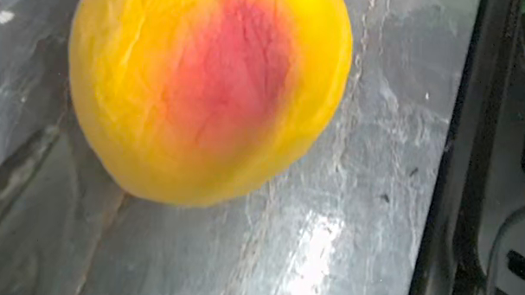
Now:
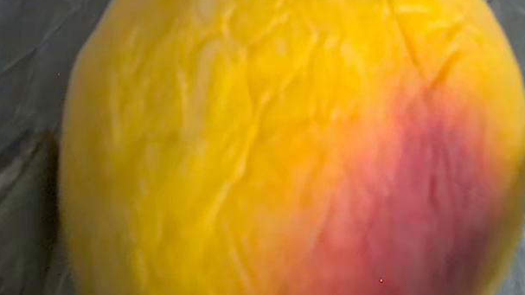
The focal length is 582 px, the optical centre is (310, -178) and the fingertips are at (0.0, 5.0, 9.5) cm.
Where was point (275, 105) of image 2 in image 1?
[153, 5]
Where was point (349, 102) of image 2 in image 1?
out of view
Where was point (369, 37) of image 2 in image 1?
out of view
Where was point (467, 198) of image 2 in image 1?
[269, 38]
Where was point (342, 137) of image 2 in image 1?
[187, 13]
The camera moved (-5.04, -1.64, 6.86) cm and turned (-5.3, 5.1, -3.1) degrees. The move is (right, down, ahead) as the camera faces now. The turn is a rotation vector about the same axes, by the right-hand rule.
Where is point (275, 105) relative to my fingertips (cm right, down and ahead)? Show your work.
In image 1: (153, 5)
Lens distortion: small
With the camera's turn undone = (153, 5) rotated by (5.3, -5.1, 3.1) degrees = (92, -58)
Parallax in x = 92 − 275 = -183 px
Pixels from centre = 92 − 310 = -218 px
Depth = (focal length × move right − pixels from centre × move ahead) / parallax = (582 × (-5.04) − (-218) × 6.86) / (-183) = (-2933.28 − (-1495.48)) / (-183) = -1437.8 / (-183) = 7.9 cm
Right of the camera ≈ -0.5 cm
Down from the camera ≈ 3.6 cm
From the fingertips = (right, down, depth) − fingertips = (-0.5, 3.6, 7.9) − (0.0, 5.0, 9.5) = (-0.5, -1.4, -1.6) cm
Between the fingers? no
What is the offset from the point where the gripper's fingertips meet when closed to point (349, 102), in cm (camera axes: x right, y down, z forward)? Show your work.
In image 1: out of view, so can't triangulate
Estimated depth ≈ 7.8 cm
Right of the camera ≈ 0.5 cm
Down from the camera ≈ 3.5 cm
From the fingertips = (right, down, depth) − fingertips = (0.5, 3.5, 7.8) − (0.0, 5.0, 9.5) = (0.5, -1.5, -1.7) cm
Between the fingers? no
